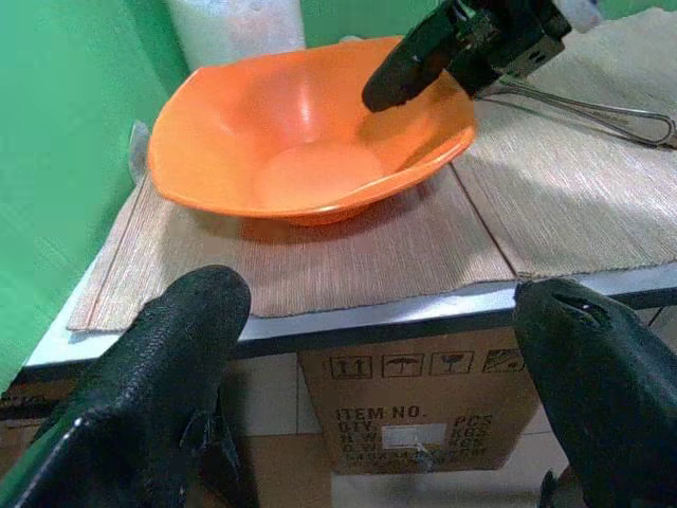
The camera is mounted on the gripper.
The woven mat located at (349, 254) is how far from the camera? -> The depth is 26 cm.
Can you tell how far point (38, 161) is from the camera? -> It's about 25 cm away.
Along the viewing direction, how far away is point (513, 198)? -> Its depth is about 28 cm.
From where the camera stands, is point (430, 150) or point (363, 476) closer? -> Looks like point (430, 150).
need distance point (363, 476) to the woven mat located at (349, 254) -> Around 68 cm.
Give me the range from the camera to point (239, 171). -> The depth is 31 cm.
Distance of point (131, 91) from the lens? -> About 33 cm.
